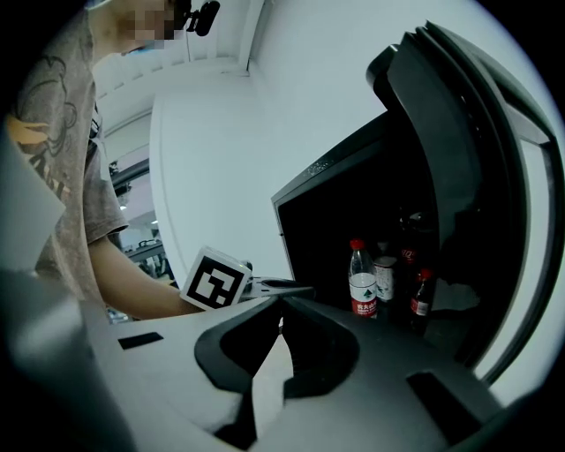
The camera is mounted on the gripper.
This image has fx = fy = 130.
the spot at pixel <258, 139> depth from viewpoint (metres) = 1.011
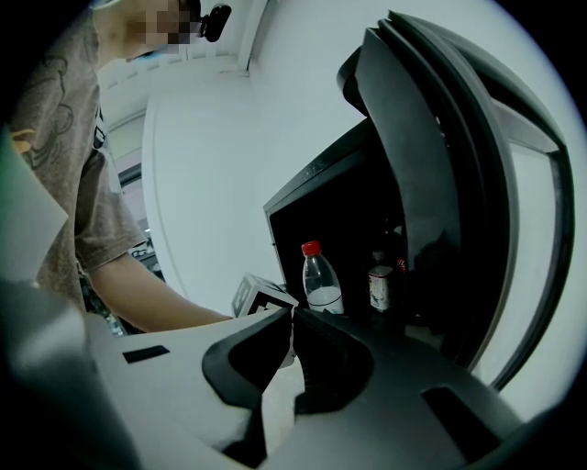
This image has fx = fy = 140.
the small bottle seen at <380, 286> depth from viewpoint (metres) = 0.329
